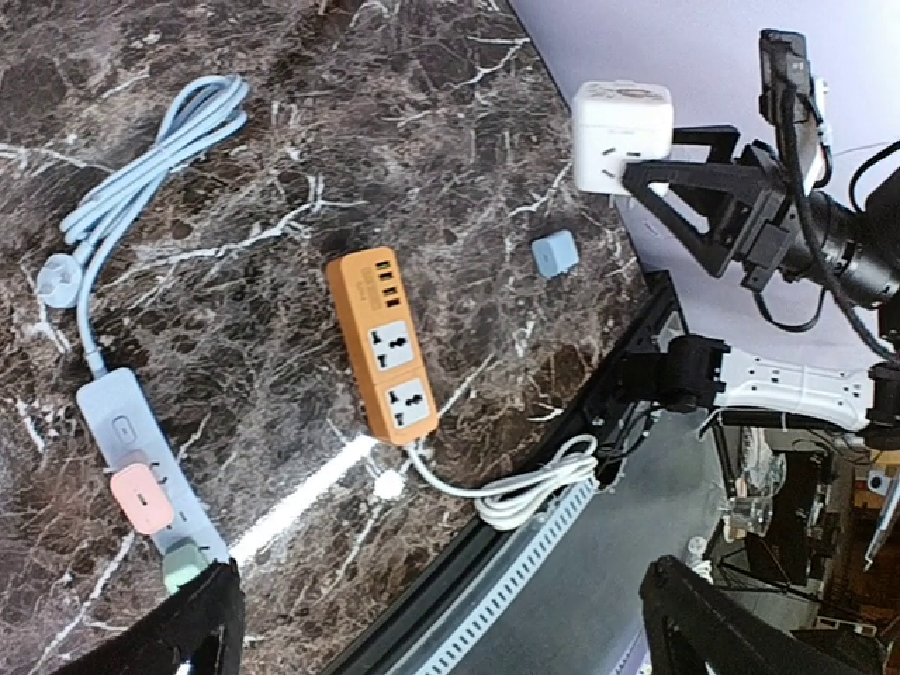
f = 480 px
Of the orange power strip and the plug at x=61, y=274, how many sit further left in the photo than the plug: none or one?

None.

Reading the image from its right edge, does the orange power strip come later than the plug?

No.

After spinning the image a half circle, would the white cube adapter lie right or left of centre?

Left.

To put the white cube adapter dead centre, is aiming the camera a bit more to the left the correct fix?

No.

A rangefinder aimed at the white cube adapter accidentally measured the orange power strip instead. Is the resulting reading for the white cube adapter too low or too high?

Too high.

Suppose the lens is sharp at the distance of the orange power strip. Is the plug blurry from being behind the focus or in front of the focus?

In front of the focus.

